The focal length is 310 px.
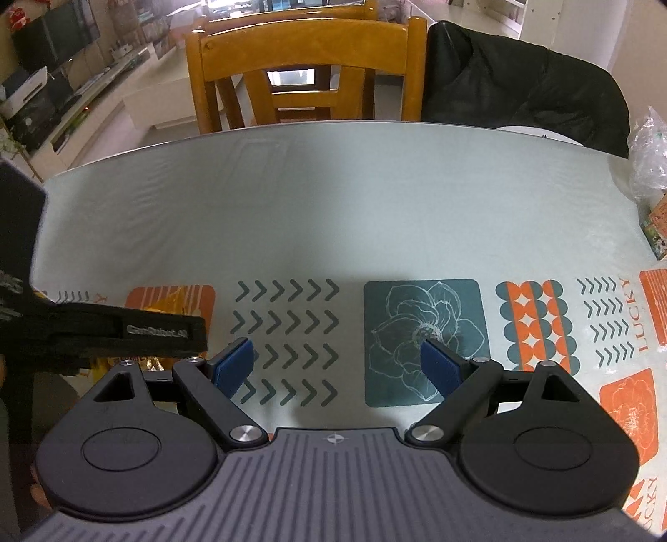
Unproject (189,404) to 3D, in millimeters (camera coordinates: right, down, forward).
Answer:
(-40, 37, 71)

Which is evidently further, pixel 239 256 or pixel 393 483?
pixel 239 256

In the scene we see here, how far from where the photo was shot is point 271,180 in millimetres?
320

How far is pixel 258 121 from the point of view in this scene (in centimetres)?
51.9

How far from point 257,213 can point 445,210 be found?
0.616 ft

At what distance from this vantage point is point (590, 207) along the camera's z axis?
11.68 inches

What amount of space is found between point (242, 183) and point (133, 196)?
0.514ft

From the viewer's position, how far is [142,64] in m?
2.200

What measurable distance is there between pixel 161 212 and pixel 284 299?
189 millimetres

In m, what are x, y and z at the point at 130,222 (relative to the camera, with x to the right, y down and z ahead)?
(-0.245, -0.056, 0.303)

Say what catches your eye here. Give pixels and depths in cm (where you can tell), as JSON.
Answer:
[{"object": "small printed box", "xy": [658, 233]}, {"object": "teal flower square", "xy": [396, 333], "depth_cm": 23.2}, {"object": "wooden chair", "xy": [300, 70]}, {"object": "yellow packet", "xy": [166, 308]}, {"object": "black-draped chair", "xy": [520, 84], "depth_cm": 37.8}, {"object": "crumpled plastic bag", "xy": [650, 158]}]

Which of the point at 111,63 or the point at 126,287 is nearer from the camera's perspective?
the point at 126,287

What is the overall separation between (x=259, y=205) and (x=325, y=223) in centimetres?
7.4

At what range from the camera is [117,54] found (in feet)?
6.757

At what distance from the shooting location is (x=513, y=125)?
0.416m

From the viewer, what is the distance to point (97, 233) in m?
0.299

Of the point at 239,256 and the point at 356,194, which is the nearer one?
the point at 239,256

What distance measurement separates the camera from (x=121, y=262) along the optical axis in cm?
27.5
